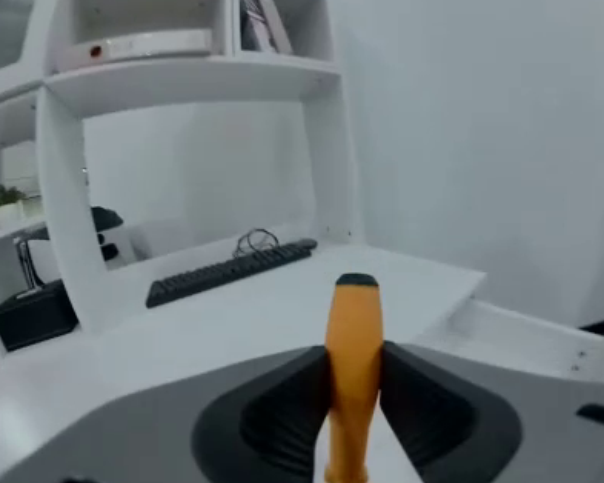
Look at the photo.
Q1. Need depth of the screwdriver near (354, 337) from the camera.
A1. It's 3.7 inches away.

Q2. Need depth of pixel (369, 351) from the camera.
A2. It's 3.6 inches away.

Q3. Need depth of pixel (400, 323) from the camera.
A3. It's 11.5 inches away.

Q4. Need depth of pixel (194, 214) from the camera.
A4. It's 39.6 inches away.

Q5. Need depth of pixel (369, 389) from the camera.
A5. It's 3.5 inches away.

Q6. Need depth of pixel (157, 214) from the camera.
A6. It's 41.0 inches away.

